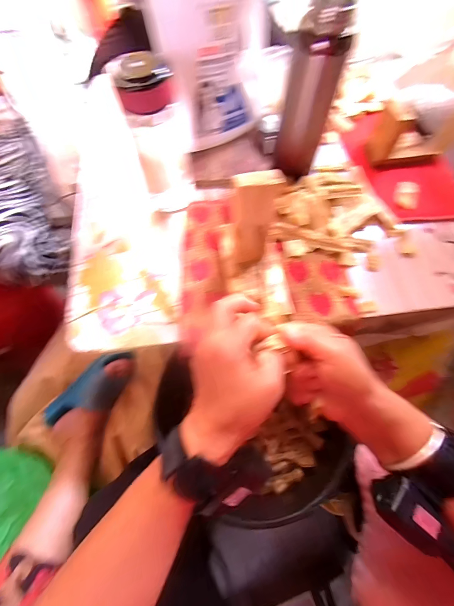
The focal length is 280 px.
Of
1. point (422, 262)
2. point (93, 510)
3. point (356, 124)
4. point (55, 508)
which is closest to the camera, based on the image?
point (93, 510)

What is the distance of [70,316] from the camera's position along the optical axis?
0.359 m

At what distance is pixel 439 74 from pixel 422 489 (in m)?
0.851

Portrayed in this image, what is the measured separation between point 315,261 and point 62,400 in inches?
21.12

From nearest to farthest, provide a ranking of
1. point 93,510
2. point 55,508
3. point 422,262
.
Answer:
point 93,510 < point 422,262 < point 55,508

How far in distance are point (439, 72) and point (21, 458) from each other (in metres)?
1.228

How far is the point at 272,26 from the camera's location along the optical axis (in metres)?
0.393

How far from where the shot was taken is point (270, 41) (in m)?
0.405

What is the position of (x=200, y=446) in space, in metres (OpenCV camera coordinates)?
(-0.022, 0.119, 0.233)

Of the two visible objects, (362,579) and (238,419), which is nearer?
(238,419)

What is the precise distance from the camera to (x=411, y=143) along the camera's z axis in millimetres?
446

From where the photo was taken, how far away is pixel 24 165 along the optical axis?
59.1cm

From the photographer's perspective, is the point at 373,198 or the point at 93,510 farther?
the point at 373,198

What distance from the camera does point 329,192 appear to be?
41.9 centimetres

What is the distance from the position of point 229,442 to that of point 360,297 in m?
0.256

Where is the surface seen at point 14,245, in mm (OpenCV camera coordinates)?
(-383, -103, 508)

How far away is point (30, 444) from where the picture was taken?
56.8 cm

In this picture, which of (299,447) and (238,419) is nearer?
(238,419)

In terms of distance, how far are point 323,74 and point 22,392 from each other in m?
0.738

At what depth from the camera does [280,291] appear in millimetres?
360

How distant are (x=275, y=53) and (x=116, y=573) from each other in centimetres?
63.0

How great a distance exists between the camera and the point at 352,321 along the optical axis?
1.186ft

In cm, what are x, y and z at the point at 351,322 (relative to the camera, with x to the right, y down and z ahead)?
(16.0, 2.5, 36.3)
